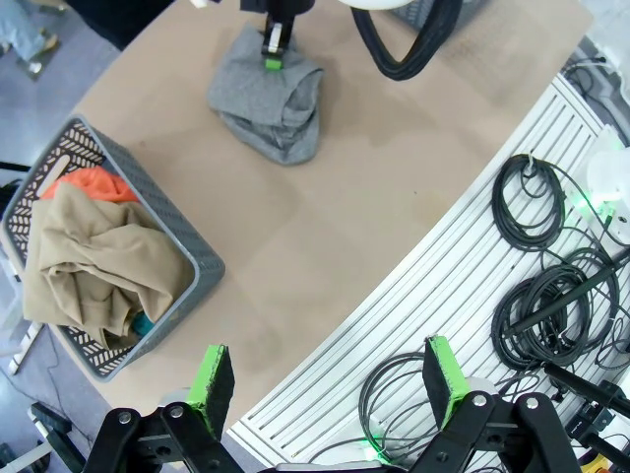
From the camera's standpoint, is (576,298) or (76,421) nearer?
(576,298)

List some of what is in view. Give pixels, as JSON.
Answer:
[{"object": "orange garment", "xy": [84, 183]}]

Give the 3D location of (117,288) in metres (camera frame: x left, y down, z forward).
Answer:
(0.241, 0.063, 0.392)

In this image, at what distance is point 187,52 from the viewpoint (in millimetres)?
513

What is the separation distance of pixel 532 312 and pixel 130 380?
71.5 cm

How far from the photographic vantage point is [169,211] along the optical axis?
45.4cm

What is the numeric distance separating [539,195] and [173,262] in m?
0.64

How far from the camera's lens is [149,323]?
44.6 centimetres

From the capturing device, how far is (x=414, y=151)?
0.48m

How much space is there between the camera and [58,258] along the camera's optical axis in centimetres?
32.0

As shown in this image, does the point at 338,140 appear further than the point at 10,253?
No

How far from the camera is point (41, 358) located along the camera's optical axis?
4.672 ft

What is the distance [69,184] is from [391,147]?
1.383ft

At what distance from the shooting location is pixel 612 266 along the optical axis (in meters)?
0.55

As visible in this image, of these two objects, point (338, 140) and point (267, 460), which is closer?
point (338, 140)

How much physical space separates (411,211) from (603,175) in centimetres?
45.2

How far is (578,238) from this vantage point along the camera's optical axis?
1.965ft

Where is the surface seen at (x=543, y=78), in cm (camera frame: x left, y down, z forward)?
(-38.9, -26.7, 47.3)
